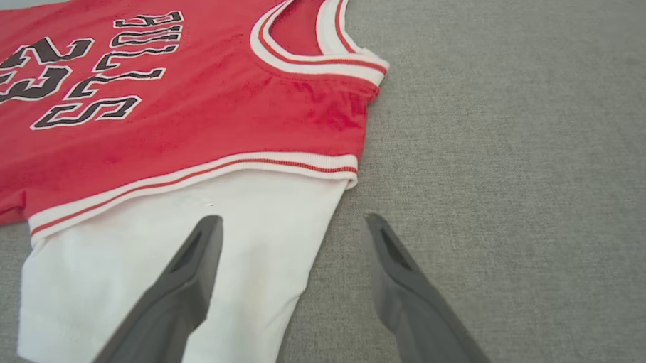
dist the spot at column 282, row 261 to the spot at column 635, row 271 (inches): 6
dist the spot at column 529, row 17 to the spot at column 93, row 42 (inches): 13
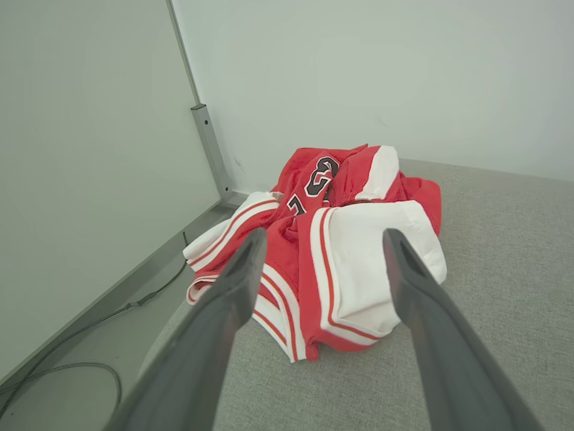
dist the spot at column 347, row 303 to the spot at column 8, row 187 (inches): 25
dist the spot at column 397, row 287 to the spot at column 183, row 84 (inches): 34
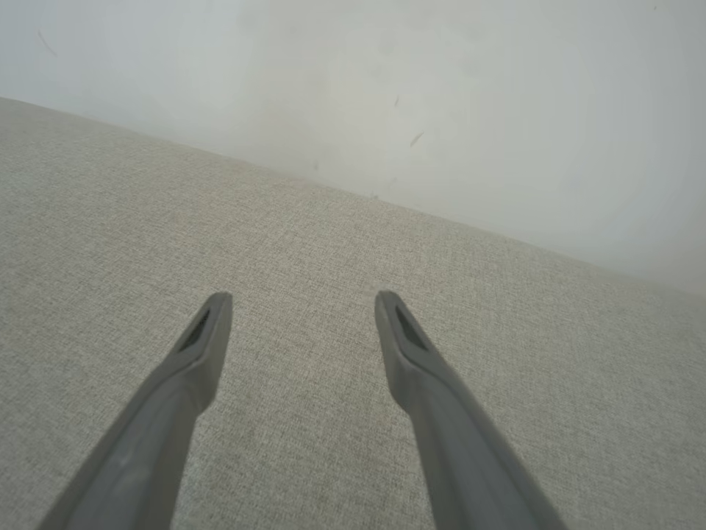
dist the spot at column 29, row 470 to the spot at column 644, row 439 (inches): 10
dist the spot at column 111, row 171 to the spot at column 547, row 333 (inches): 13
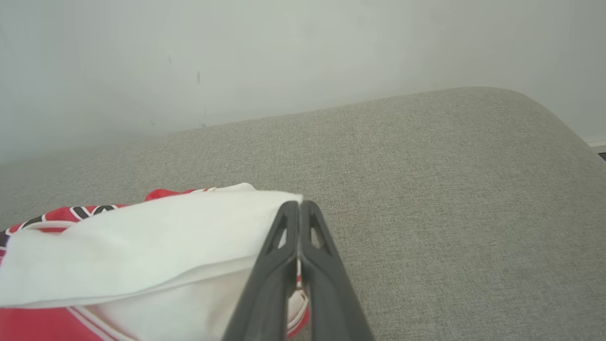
dist the spot at column 530, row 285 to the spot at column 340, row 162 (inches): 6
dist the spot at column 340, row 23 to the spot at column 481, row 25 (inches): 8
